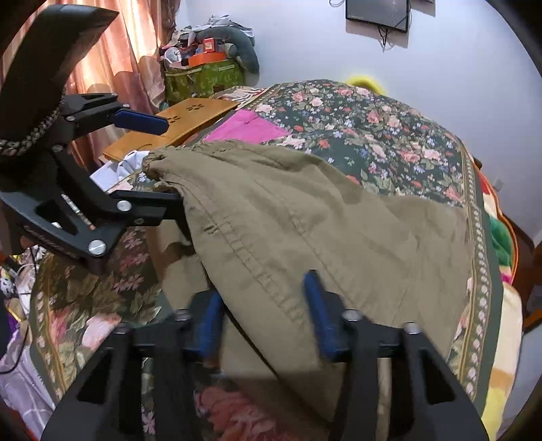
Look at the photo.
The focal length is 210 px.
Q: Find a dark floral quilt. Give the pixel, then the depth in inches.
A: column 390, row 129, 19.3 inches
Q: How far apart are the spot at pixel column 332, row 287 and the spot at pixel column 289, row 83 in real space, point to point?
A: 32.3 inches
